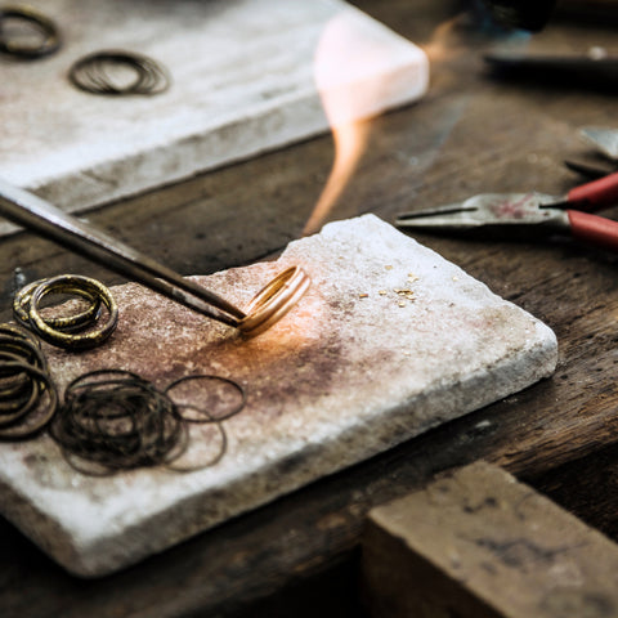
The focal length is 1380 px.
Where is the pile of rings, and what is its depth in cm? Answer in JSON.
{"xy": [137, 424], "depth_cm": 30.5}
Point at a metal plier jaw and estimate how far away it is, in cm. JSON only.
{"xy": [491, 214], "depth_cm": 39.2}
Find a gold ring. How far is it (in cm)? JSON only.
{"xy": [71, 289], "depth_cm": 34.1}
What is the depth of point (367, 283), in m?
0.350
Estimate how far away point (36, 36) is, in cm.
48.3
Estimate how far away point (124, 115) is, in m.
0.431
